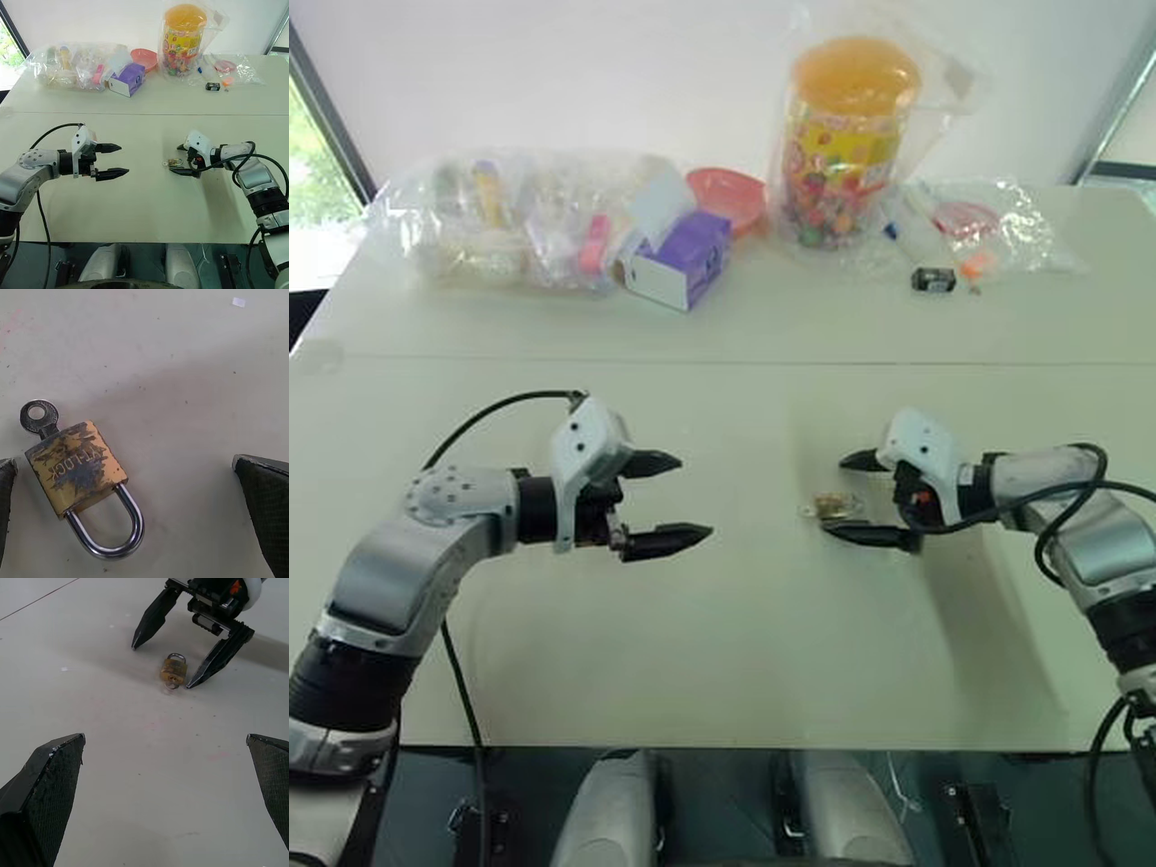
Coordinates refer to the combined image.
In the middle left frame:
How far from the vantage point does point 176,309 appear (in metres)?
0.139

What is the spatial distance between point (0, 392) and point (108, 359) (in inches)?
1.68

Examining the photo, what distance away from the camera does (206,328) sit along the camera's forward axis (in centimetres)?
13.6

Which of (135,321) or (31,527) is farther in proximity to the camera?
(135,321)

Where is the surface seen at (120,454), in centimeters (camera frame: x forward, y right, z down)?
(10.7, -0.8, 0.7)

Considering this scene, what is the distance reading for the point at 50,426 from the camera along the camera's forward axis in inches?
4.10

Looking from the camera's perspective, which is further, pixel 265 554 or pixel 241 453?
pixel 241 453

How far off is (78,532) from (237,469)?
2.13 inches

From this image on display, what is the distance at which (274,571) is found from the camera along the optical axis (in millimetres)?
83

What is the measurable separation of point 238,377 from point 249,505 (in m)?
0.053

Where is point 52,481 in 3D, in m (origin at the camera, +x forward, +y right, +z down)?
(0.088, -0.026, 0.014)

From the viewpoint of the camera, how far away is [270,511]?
0.085 meters

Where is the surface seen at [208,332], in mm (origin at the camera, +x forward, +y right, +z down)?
(135, 25, -40)

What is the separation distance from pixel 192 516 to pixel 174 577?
0.019 m

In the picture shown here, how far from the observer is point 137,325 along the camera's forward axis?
0.133m

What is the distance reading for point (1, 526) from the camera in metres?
0.080

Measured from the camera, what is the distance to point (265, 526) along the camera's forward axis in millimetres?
86

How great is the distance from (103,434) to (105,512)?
2.7cm

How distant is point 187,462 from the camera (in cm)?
10.8

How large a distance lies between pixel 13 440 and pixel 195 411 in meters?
0.065

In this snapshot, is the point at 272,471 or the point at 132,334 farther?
the point at 132,334
